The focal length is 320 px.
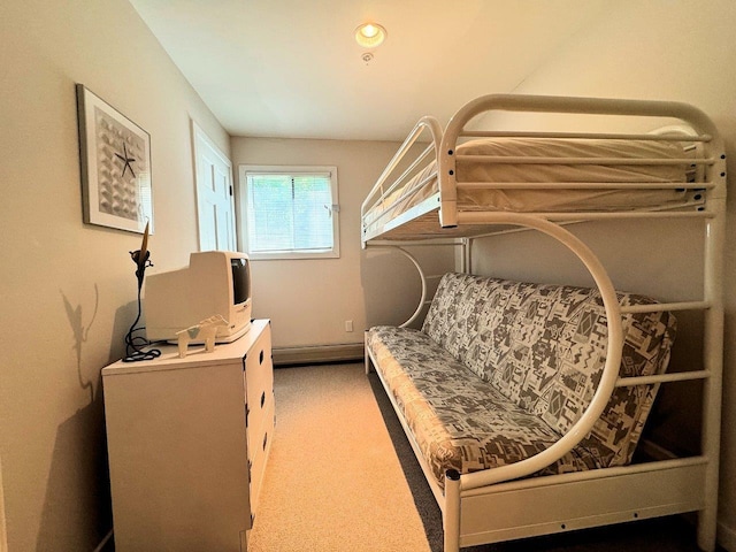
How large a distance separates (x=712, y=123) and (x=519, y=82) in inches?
59.0

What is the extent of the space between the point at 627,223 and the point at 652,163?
21.5 inches

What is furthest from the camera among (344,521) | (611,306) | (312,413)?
(312,413)

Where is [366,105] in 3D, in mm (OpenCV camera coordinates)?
(-13, -1325, 2496)

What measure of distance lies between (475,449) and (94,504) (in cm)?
136

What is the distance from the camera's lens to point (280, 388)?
2664mm

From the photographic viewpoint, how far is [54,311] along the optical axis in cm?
101

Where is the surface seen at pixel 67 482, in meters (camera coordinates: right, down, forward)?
(-0.97, 0.67, 1.04)

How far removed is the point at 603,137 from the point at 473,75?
4.73 feet

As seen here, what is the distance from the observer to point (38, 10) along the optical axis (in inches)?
39.1

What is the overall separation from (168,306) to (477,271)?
244 centimetres

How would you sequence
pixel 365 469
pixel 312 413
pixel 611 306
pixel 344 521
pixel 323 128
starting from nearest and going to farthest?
pixel 611 306 → pixel 344 521 → pixel 365 469 → pixel 312 413 → pixel 323 128

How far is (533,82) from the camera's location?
6.95ft

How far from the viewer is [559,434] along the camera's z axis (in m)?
1.14

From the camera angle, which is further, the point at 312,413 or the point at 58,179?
the point at 312,413

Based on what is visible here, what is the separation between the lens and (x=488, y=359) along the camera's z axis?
1.71 metres

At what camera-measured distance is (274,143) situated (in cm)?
313

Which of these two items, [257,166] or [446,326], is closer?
[446,326]

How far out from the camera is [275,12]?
153 centimetres

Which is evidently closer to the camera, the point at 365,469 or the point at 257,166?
the point at 365,469

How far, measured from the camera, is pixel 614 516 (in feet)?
3.36

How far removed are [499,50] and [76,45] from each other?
201 centimetres

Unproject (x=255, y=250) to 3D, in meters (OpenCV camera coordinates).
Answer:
(-1.11, -0.26, 3.18)
